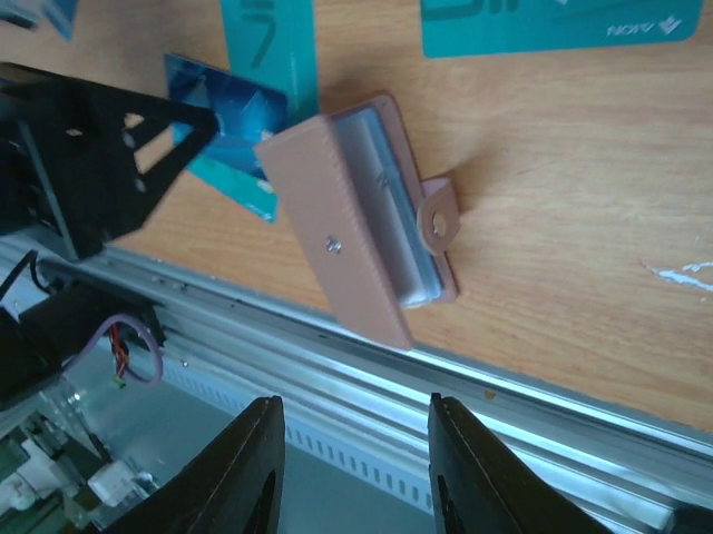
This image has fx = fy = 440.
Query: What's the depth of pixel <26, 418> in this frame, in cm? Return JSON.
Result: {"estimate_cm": 113.4}
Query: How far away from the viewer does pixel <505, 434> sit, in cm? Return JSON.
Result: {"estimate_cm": 25.2}
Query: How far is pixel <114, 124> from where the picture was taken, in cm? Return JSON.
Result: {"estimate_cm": 17.7}
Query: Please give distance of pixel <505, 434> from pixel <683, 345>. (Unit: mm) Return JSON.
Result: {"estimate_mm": 112}
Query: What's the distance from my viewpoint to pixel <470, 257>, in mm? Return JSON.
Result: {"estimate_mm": 205}
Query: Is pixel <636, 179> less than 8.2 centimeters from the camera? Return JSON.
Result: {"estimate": false}
